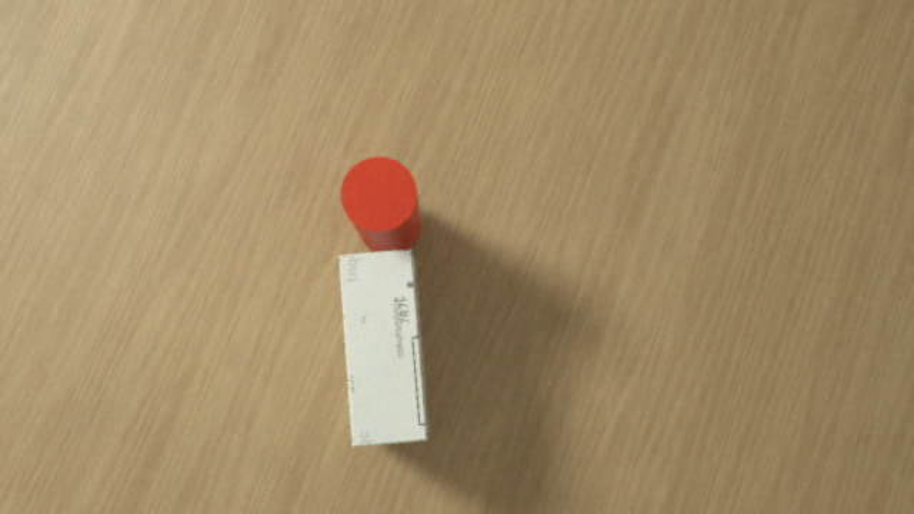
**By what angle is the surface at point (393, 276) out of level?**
approximately 0 deg

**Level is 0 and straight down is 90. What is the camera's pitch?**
approximately 82 deg

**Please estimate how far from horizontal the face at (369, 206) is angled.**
approximately 0 deg

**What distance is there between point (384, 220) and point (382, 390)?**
approximately 3.1 inches

